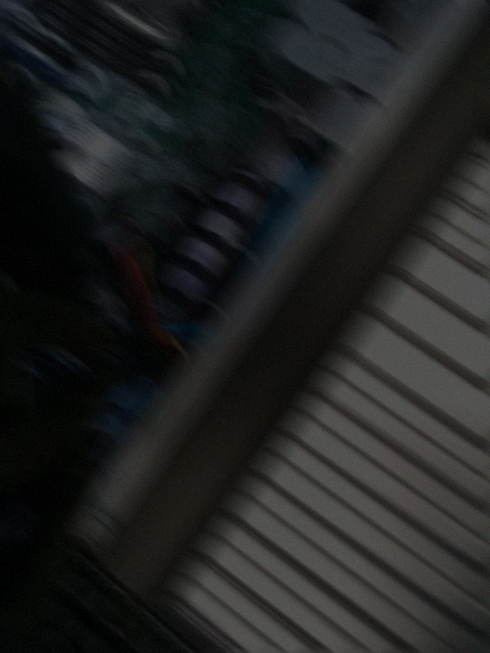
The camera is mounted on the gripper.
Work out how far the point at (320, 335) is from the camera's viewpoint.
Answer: approximately 15.9 centimetres
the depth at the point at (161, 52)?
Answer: approximately 33.9 centimetres
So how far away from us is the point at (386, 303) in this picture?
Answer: approximately 33.3 centimetres
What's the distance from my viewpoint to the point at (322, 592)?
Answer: approximately 31.1 centimetres
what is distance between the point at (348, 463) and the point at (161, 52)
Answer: approximately 37.7 centimetres
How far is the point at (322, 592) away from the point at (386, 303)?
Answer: approximately 23.5 centimetres
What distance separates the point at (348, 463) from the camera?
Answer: approximately 32.1 centimetres
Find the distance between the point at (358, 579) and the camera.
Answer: approximately 31.1 centimetres
